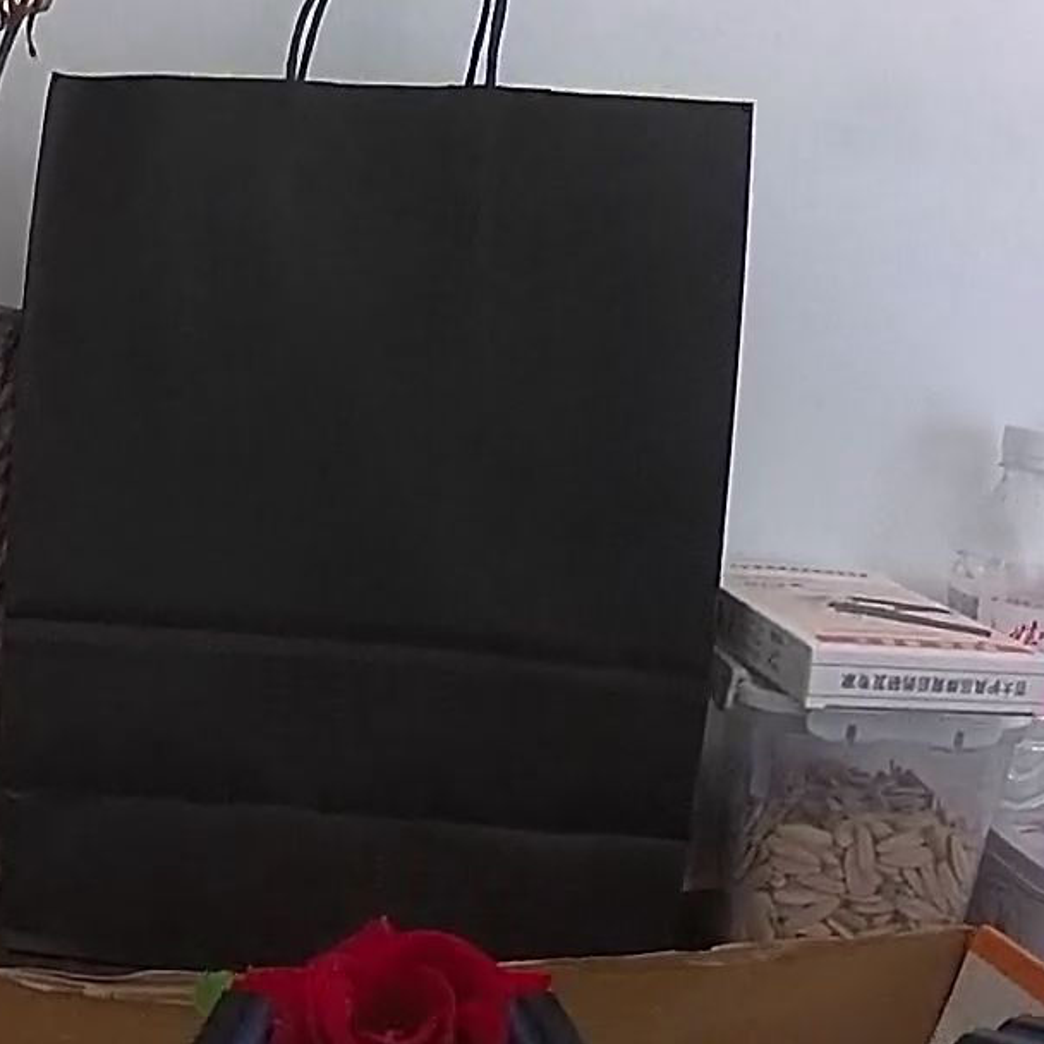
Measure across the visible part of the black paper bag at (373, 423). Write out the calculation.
Actual span ≈ 24.8 cm
Endpoints: (16, 402), (728, 444)
Apparent span = sqrt((728 - 16)^2 + (444 - 402)^2) = 713 px
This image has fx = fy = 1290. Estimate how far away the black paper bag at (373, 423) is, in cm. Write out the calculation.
Distance from the camera = focal length * actual span / apparent span = 1290 * 24.8 / 713 = 44.9 cm
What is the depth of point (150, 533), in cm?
44.3
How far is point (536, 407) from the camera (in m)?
0.427
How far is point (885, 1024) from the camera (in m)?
0.368
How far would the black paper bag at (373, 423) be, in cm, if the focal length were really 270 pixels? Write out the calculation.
Distance from the camera = focal length * actual span / apparent span = 270 * 24.8 / 713 = 9.4 cm
